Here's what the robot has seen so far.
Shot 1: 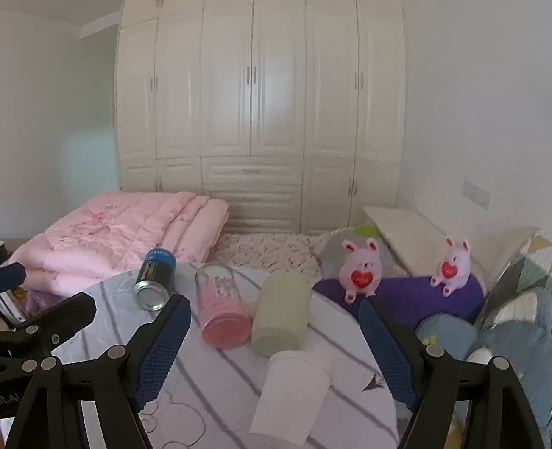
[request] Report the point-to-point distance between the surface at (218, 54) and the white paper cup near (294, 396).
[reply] 2.08 metres
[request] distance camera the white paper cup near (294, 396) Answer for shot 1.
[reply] 0.21 metres
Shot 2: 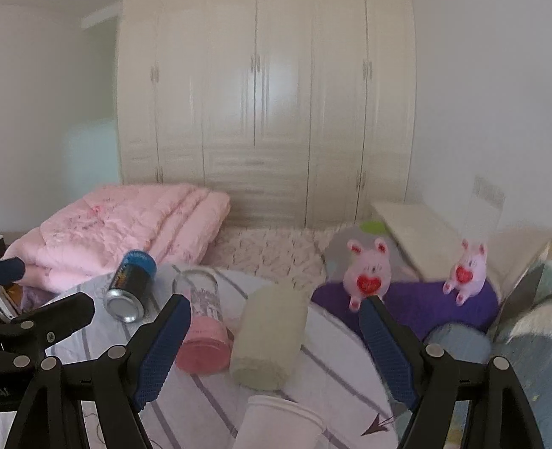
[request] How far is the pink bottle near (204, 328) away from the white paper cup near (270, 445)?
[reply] 0.14 metres
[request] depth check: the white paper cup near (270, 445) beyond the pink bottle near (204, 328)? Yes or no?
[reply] no
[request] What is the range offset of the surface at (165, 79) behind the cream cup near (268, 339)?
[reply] 1.42 metres
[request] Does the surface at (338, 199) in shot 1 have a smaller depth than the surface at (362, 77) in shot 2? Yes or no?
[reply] no
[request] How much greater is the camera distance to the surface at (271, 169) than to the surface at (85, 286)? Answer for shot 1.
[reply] 1.17 metres
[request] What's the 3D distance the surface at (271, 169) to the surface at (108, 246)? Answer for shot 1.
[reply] 1.34 metres
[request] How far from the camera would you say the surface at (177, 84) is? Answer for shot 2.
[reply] 1.69 metres
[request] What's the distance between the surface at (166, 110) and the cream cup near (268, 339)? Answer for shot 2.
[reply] 2.01 metres
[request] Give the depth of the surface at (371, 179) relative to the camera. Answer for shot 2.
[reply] 1.87 metres
